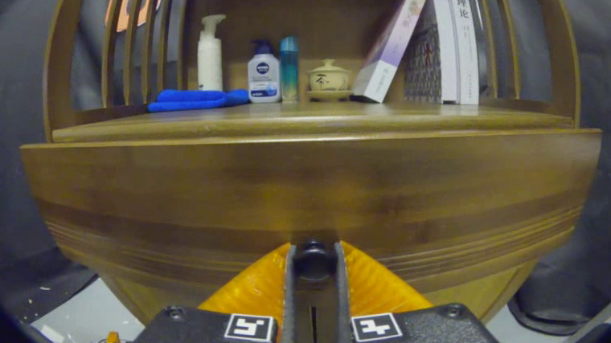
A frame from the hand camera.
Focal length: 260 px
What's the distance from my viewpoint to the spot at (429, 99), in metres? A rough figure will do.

About 0.37 metres.

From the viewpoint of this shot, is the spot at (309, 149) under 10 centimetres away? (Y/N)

N

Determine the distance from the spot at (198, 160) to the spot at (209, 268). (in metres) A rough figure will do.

It's about 0.10 metres.

